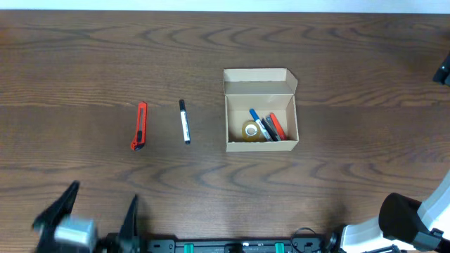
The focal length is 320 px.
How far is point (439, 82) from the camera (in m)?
0.547
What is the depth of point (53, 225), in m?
0.449
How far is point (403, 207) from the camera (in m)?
0.453
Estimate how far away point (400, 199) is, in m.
0.470
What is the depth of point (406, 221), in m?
0.433
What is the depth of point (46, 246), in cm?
42.0
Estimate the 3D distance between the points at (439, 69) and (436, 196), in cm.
24.3
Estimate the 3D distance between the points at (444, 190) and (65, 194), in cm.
51.4
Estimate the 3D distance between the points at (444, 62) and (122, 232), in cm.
57.8
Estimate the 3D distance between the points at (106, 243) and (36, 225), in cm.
9.8
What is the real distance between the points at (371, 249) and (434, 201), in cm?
21.9
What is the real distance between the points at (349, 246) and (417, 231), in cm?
27.7
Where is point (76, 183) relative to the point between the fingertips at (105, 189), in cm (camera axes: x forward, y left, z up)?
0.0, 4.4, 0.9
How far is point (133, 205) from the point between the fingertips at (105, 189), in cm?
5.3
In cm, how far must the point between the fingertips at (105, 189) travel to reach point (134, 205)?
5.4
